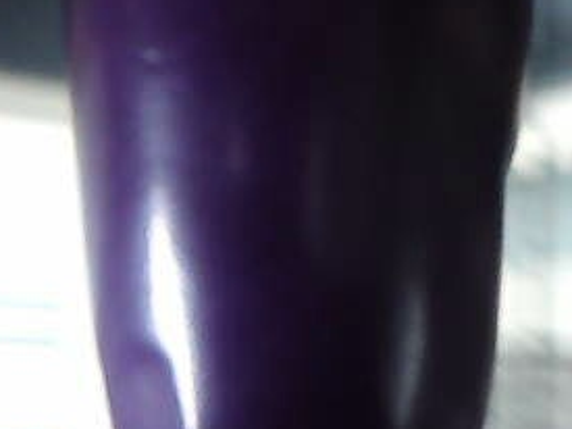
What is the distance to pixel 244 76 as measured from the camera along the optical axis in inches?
2.77

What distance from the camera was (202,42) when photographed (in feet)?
0.231

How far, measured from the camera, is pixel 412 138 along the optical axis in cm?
7.3

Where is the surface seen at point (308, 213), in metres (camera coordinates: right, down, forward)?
(0.002, 0.000, 0.073)

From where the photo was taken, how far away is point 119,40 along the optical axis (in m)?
0.073

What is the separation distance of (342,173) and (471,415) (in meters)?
0.031

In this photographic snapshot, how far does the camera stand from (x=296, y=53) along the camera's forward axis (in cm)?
7.0

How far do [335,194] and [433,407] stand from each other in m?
0.023

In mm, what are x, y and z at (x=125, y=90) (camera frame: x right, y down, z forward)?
(-13, -10, 74)

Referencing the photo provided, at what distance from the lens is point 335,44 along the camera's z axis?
0.070 metres

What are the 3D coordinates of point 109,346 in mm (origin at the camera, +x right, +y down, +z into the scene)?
(-16, 12, 85)

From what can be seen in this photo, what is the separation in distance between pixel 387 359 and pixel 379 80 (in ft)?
0.076

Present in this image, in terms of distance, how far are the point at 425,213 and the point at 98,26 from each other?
0.030 m

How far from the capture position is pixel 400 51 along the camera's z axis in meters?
0.071

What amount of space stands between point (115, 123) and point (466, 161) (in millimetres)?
29

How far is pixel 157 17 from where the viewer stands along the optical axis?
2.81 inches

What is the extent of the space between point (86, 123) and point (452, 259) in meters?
0.033

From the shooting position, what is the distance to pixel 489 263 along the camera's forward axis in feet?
0.276
